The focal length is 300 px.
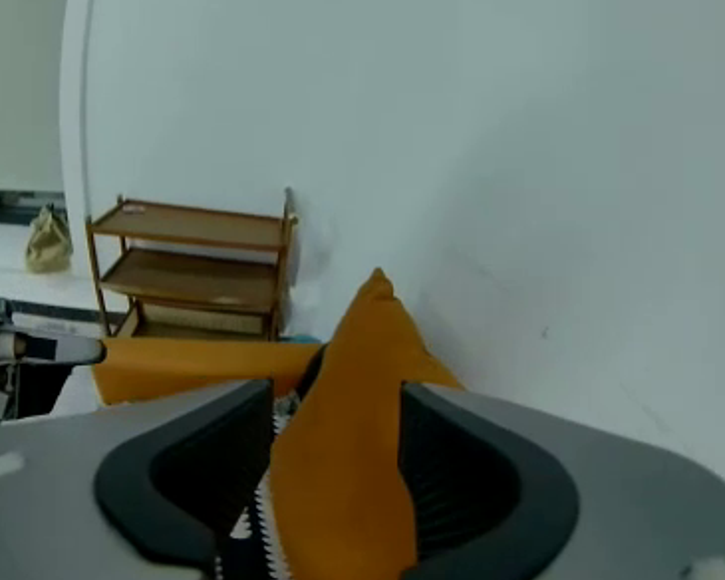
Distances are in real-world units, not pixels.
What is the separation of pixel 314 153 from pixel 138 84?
70.8 cm

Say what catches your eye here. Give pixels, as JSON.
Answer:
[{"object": "large pillow", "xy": [364, 382]}]

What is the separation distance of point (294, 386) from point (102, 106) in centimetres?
115.8

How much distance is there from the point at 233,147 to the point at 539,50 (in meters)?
1.004

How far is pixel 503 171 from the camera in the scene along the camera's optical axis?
372mm

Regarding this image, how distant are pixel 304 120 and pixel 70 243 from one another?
1.143 metres

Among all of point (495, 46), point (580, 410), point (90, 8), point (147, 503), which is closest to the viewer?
point (147, 503)

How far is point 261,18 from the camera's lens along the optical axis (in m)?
0.737

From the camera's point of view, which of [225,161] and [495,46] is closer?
[495,46]

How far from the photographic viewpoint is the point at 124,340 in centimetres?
61.6

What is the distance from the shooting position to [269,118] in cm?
94.3

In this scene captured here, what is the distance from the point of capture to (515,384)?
1.151 ft

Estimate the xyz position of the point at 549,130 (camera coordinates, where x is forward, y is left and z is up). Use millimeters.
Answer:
(301, -228, 182)

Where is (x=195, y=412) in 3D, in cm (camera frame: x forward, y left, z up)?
(8.1, 4.9, -3.8)

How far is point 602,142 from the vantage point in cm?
24.6

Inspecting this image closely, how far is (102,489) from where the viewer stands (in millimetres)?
43

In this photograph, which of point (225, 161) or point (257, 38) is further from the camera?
point (225, 161)

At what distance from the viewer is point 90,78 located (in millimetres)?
648
